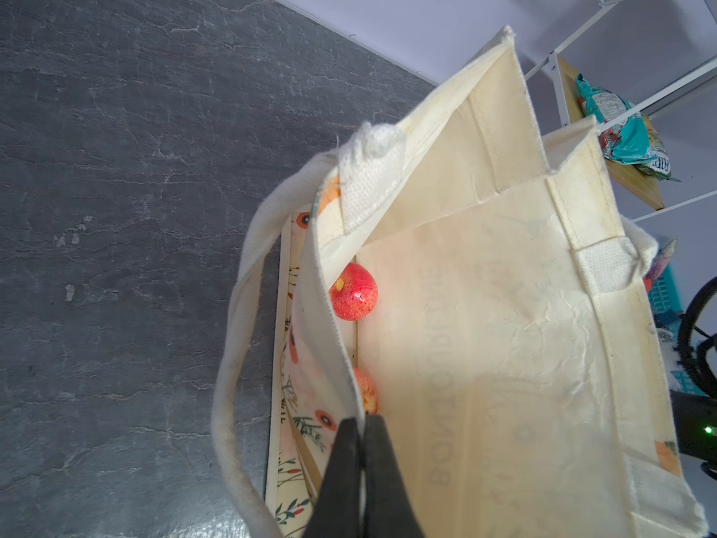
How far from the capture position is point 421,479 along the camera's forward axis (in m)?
0.301

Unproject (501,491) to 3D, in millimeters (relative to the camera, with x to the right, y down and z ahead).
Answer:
(120, 175, 258)

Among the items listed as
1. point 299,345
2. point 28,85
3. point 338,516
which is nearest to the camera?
point 338,516

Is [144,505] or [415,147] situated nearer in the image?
[415,147]

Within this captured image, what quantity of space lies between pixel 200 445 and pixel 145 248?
188 mm

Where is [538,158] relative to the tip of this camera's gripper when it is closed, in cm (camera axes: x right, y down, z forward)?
(10.1, -10.7, 7.2)

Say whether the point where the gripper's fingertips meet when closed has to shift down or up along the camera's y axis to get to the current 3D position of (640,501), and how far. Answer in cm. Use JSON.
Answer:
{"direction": "down", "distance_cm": 9.4}

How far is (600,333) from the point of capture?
0.783 feet

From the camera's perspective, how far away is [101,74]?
327 mm

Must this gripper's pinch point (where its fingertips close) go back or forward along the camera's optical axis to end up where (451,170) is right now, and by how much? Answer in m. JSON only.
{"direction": "forward", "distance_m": 0.108}

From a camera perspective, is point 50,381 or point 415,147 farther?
point 50,381

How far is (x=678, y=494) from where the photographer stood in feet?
0.625

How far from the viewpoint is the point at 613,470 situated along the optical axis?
21.9 centimetres

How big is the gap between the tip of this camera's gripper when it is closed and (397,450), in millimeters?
268

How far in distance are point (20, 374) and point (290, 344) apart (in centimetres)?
26.8

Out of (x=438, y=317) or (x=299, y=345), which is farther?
(x=438, y=317)

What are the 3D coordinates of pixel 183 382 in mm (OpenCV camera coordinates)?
(-168, 101, 288)

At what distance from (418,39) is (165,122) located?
1.578ft

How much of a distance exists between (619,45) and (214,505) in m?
0.930

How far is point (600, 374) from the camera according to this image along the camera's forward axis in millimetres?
241

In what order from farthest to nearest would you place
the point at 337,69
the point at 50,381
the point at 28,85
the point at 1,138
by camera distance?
the point at 337,69 > the point at 28,85 > the point at 1,138 > the point at 50,381

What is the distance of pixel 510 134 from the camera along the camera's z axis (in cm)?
16.8

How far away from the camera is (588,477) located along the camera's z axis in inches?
8.92

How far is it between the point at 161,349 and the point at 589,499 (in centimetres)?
37.0

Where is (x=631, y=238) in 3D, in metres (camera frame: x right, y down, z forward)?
(0.192, -0.020, 0.214)

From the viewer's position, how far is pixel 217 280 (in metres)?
0.326

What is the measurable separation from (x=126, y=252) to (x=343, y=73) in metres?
0.416
